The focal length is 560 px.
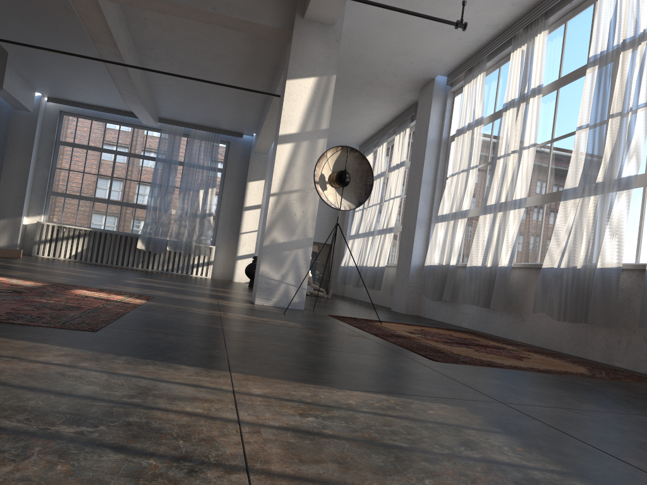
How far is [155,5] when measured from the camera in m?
6.67

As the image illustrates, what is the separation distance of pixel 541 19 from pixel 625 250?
128 inches

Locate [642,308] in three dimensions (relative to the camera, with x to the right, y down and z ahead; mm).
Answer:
(2213, 404, 4197)

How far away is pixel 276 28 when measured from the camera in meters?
6.85

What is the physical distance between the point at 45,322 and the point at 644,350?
13.8 ft

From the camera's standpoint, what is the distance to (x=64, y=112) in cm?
1425

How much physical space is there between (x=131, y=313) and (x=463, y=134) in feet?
20.0

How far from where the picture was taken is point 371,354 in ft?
10.9

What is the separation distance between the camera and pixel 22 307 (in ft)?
10.8

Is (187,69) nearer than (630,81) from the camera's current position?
No

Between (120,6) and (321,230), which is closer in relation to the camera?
(120,6)

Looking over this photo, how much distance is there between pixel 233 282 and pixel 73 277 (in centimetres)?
684

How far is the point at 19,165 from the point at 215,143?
473 cm

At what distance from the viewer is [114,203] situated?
47.6 feet

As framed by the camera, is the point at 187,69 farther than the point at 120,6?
Yes

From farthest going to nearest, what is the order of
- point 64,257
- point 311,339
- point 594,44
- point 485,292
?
point 64,257 > point 485,292 > point 594,44 > point 311,339

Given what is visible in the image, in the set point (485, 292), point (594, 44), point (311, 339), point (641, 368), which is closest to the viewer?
point (311, 339)

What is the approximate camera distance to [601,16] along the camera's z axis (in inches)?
220

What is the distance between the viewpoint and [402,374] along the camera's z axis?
270 cm

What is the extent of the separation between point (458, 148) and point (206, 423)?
7.77 m

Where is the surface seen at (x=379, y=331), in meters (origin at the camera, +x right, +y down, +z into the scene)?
(0.29, 0.68, 4.99)

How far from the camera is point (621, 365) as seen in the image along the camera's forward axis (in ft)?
15.3

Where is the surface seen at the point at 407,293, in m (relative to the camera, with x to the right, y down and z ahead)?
(0.98, 0.64, 9.18)
